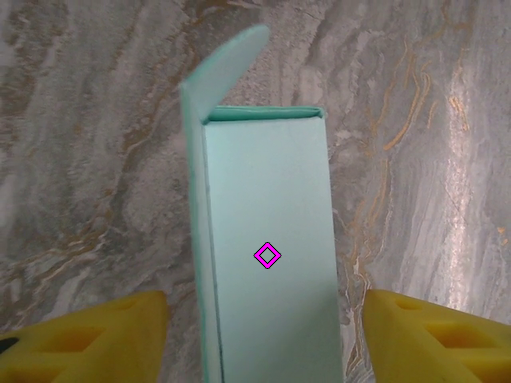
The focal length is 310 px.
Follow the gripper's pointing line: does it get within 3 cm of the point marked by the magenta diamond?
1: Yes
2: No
1
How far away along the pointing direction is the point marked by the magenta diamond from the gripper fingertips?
1.1 cm
